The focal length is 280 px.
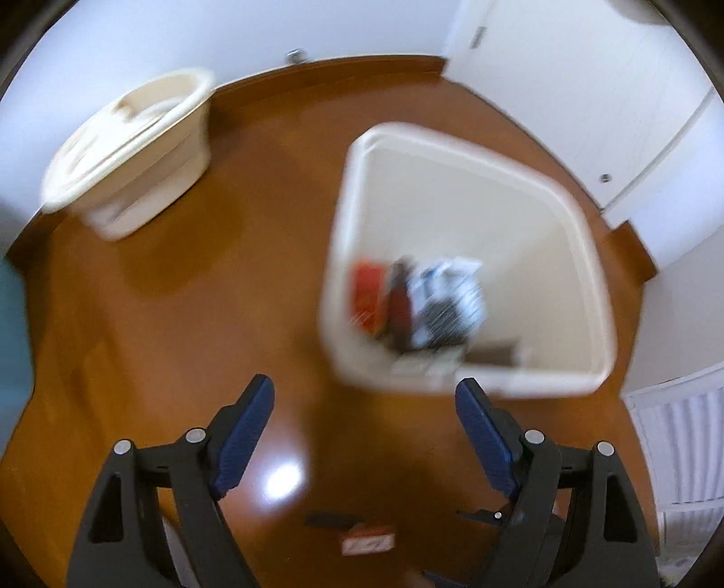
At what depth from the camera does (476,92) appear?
2.707 feet

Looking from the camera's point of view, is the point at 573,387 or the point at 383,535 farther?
the point at 383,535

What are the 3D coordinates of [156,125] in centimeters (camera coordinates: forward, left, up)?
(25.5, 30.1, 26.2)

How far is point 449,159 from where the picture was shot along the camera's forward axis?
22.5cm

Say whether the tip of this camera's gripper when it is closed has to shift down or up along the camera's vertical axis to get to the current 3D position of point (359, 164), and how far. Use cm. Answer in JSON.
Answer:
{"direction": "up", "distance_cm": 14.7}

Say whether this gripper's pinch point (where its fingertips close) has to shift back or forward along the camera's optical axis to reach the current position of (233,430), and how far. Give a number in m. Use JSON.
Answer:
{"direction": "back", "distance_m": 0.053}

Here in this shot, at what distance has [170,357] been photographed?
34.6 cm

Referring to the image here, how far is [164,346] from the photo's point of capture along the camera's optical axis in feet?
1.146

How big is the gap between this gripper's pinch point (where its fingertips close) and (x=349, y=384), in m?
0.268

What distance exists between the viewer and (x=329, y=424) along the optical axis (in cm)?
36.1

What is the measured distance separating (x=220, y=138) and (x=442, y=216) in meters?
0.571

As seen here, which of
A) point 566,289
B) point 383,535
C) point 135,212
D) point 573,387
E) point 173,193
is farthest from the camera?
point 173,193

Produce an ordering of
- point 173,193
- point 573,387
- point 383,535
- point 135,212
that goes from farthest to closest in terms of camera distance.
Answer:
point 173,193 > point 135,212 > point 383,535 > point 573,387

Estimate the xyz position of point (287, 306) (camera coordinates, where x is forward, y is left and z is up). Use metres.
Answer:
(0.409, 0.114, -0.002)

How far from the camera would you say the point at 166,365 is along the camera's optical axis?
0.341m

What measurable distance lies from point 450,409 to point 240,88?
87.3 centimetres

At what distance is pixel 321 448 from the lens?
348mm

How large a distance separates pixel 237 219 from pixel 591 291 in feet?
1.722

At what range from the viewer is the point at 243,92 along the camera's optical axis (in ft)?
1.732

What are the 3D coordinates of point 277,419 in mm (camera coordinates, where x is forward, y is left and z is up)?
(351, 119, -159)

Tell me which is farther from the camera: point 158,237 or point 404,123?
point 404,123

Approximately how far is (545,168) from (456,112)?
1.199 feet

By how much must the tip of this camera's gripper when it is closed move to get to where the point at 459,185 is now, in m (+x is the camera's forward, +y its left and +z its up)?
(0.113, -0.096, 0.153)

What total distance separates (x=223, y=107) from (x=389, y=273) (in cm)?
65.8

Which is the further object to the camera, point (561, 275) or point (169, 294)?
point (169, 294)

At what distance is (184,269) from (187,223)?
0.099m

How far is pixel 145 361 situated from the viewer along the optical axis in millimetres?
334
